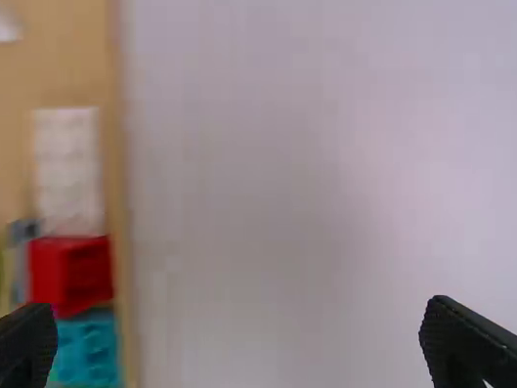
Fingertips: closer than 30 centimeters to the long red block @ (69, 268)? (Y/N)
Y.
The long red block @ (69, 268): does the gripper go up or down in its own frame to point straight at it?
Down.
